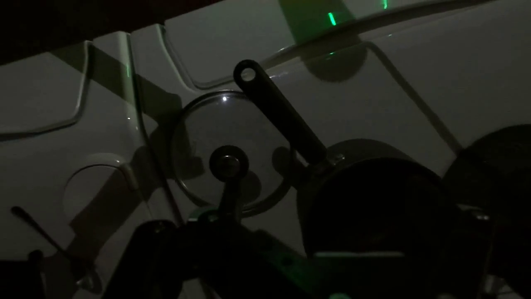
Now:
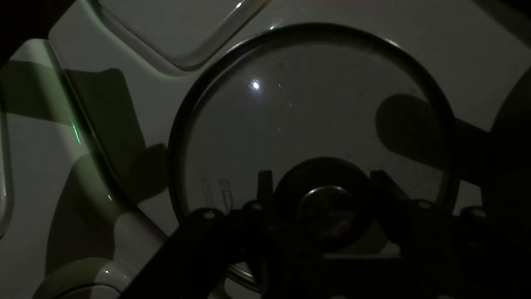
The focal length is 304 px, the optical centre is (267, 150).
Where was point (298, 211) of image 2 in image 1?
[220, 162]
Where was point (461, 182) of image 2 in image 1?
[292, 181]
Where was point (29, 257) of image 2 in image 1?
[82, 143]
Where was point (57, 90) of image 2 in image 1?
[128, 67]
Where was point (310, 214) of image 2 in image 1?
[225, 165]
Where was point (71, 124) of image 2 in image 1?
[130, 88]
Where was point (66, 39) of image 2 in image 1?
[141, 42]
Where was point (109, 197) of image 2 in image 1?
[138, 130]
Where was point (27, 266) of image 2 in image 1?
[79, 146]
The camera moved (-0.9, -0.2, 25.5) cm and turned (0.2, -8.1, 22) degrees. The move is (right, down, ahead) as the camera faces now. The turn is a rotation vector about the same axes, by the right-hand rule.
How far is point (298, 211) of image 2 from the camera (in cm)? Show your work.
Same point in image 1: (220, 162)
Lens distortion: small
Corrected for the turn = (220, 162) rotated by (-0.2, 8.1, -22) degrees = (270, 171)
Parallax in y = 171 - 211 = -40 px
Pixels from centre = 171 - 150 = 21 px
Depth = (focal length * move down - pixels from centre * move ahead) / parallax = (304 * (-0.2) - 21 * 25.5) / (-40) = (-60.8 - 535.5) / (-40) = -596.3 / (-40) = 14.9 cm
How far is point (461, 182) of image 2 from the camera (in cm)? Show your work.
Same point in image 1: (292, 181)
Lens distortion: small
Corrected for the turn = (292, 181) rotated by (-0.2, 8.1, -22) degrees = (345, 163)
Parallax in x = 345 - 461 = -116 px
Pixels from centre = 345 - 267 = 78 px
Depth = (focal length * move right - pixels from centre * move ahead) / parallax = (304 * (-0.9) - 78 * 25.5) / (-116) = (-273.6 - 1989) / (-116) = -2262.6 / (-116) = 19.5 cm
